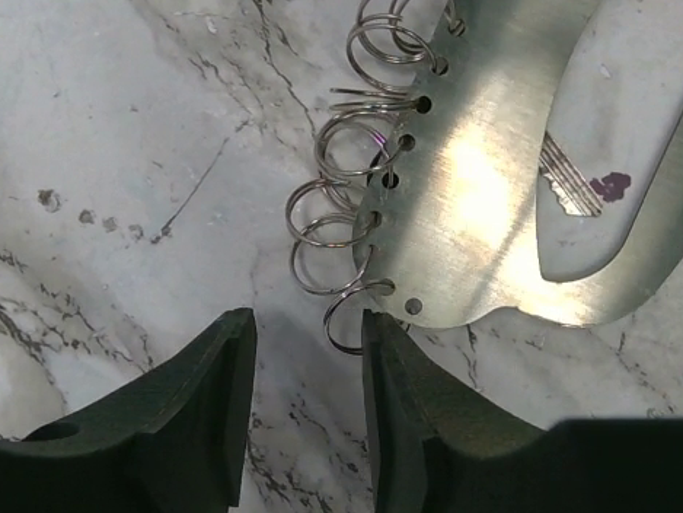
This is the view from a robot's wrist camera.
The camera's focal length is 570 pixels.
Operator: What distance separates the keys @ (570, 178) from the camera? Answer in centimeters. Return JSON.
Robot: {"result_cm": 14.8}
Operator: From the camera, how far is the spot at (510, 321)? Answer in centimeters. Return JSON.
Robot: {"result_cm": 15.2}
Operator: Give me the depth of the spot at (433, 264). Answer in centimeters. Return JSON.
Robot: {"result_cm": 14.9}
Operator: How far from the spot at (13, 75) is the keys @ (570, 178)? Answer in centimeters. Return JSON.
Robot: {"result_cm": 16.0}
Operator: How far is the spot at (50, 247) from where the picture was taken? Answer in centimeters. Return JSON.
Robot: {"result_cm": 16.6}
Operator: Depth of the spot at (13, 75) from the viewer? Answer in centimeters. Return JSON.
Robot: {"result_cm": 16.4}
